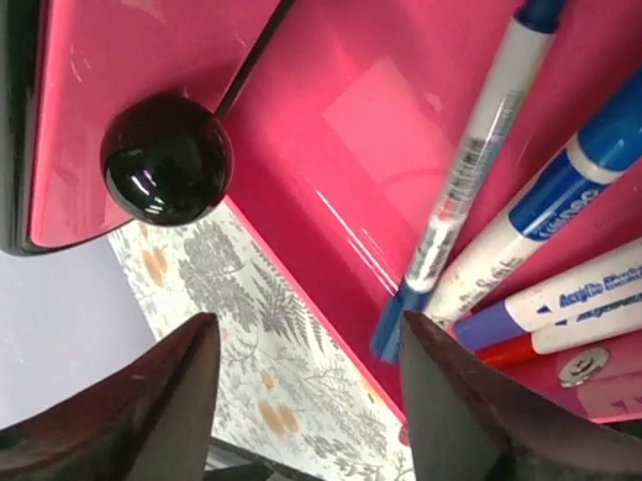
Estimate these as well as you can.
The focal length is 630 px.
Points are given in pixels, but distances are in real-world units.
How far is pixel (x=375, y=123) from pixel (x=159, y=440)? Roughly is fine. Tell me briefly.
About 14 centimetres apart.

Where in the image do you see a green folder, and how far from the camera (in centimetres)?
I can't answer that: there isn't a green folder in the photo.

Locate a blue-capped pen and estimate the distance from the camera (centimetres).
(x=466, y=171), 18 centimetres

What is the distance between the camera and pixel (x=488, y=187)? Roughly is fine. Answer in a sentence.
I'd estimate 19 centimetres.

